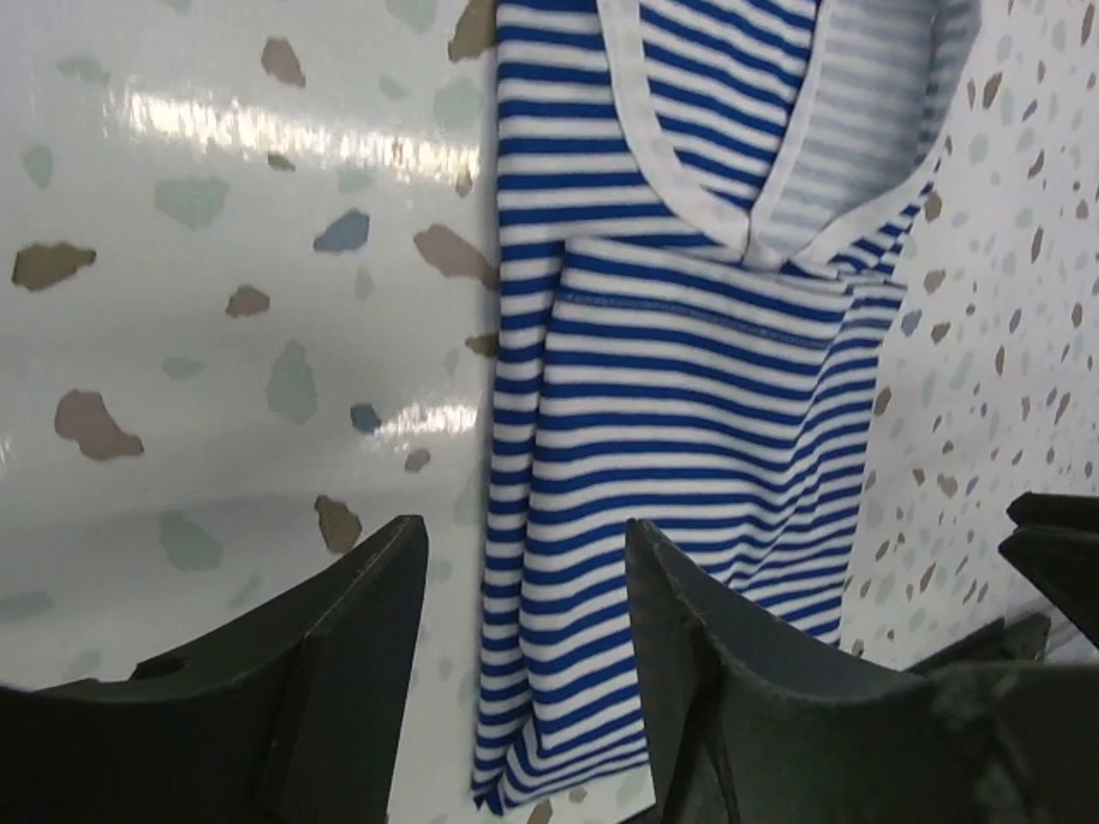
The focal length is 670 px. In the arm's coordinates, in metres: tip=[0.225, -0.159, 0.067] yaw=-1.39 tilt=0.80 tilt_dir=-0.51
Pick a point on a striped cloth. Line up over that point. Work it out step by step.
Striped cloth: pixel (718, 163)
Going straight down, the gripper lands at: (419, 459)
Error right in the image ≈ 0.114 m
Error up in the image ≈ 0.089 m
Image right, in the arm's axes = (cos(yaw), sin(yaw)) = (cos(-1.39), sin(-1.39)) = (0.180, -0.984)
Image up, in the arm's axes = (-sin(yaw), cos(yaw)) = (0.984, 0.180)
Move = error right × image right + error up × image up = 0.114 × (0.180, -0.984) + 0.089 × (0.984, 0.180) = (0.108, -0.096) m
New position = tip + move = (0.225, -0.159) + (0.108, -0.096) = (0.333, -0.255) m
Distance to move = √(0.108² + (-0.096)²) = 0.144 m
Lined up to begin with (within 0.02 m)? 0.144 ≥ 0.02, so no
